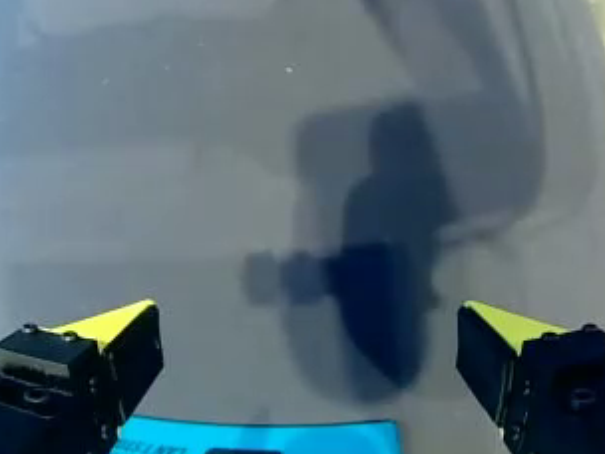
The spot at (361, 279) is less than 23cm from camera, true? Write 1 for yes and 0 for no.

0

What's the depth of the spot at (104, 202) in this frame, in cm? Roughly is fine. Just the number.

34

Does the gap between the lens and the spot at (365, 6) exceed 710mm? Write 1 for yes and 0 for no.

0

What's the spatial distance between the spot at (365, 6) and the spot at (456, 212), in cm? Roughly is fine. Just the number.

18

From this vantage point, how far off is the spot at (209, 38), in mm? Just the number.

325

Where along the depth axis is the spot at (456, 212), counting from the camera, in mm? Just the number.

303

